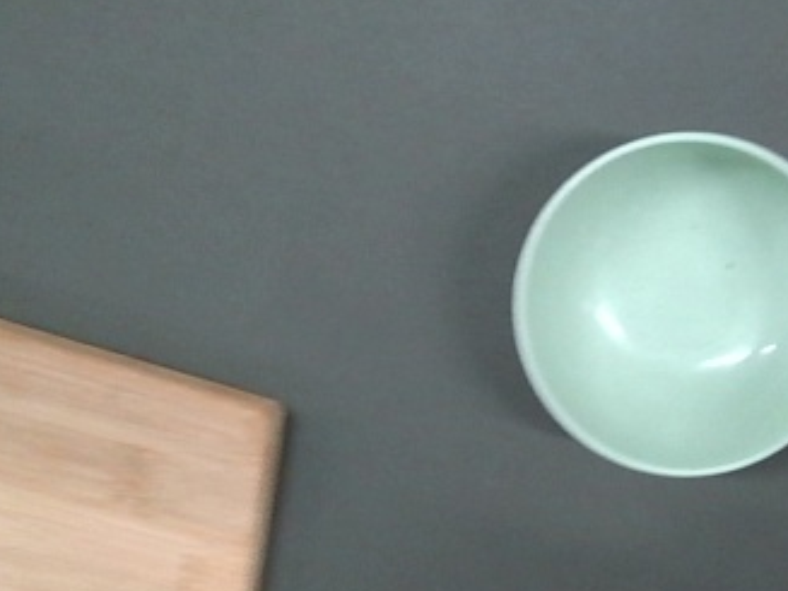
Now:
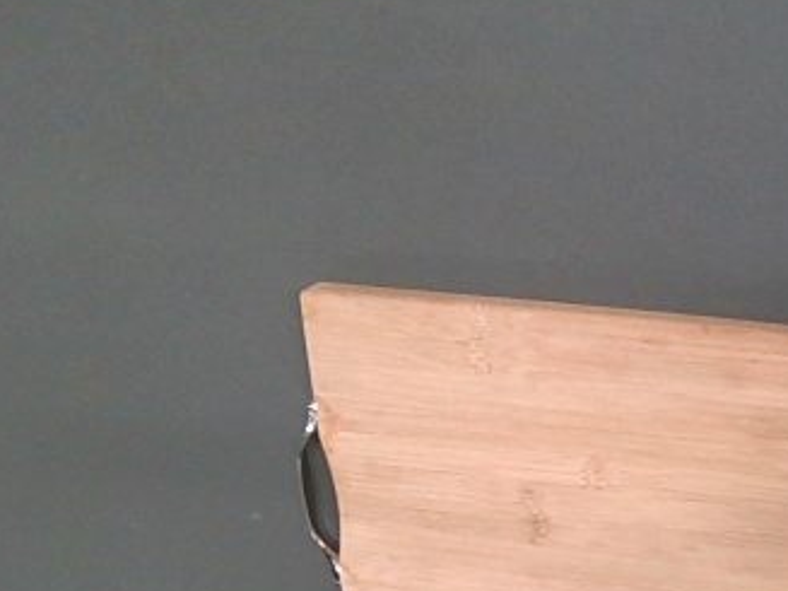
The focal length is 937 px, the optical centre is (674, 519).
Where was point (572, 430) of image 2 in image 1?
out of view
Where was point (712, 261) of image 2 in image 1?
out of view
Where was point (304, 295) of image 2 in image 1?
out of view
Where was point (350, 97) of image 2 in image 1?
out of view
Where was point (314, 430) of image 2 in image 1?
out of view
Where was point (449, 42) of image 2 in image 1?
out of view
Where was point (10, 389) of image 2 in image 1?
out of view
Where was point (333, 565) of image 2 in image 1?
out of view
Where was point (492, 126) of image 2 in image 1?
out of view
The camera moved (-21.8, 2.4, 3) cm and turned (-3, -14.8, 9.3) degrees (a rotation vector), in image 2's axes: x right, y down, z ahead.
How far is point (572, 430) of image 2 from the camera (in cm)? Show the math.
Same point in image 1: out of view, so can't triangulate
Depth by eye ≈ 47.1 cm
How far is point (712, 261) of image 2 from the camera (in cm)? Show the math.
Same point in image 1: out of view, so can't triangulate
Depth by eye ≈ 43.5 cm
